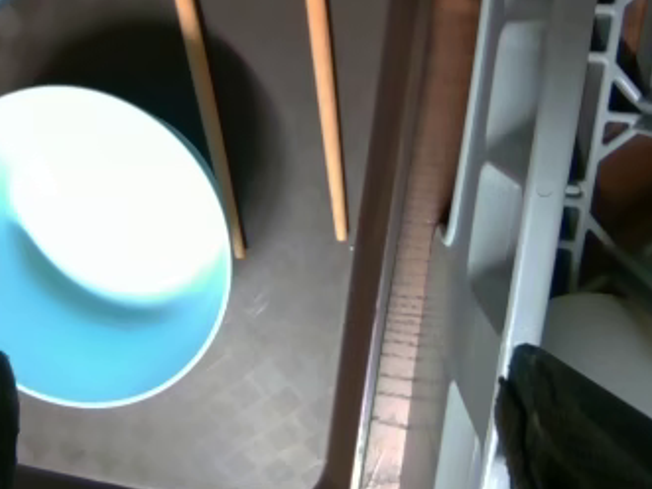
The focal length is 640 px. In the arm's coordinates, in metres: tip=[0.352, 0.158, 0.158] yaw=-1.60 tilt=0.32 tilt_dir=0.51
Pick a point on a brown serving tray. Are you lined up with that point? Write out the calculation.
Brown serving tray: at (235, 452)
Going straight down, the gripper lands at: (321, 196)
Gap right in the image ≈ -0.037 m
Gap up in the image ≈ -0.118 m
Image right, in the arm's axes = (cos(yaw), sin(yaw)) = (cos(-1.60), sin(-1.60)) = (-0.029, -1.000)
Image up, in the arm's axes = (-sin(yaw), cos(yaw)) = (1.000, -0.029)
Move = gap right × image right + gap up × image up = -0.037 × (-0.029, -1.000) + (-0.118) × (1.000, -0.029) = (-0.117, 0.040) m
New position = tip + move = (0.352, 0.158) + (-0.117, 0.040) = (0.235, 0.198) m
Distance to move = √((-0.117)² + 0.040²) = 0.124 m
Lined up (within 0.02 m)? 0.124 ≥ 0.02, so no
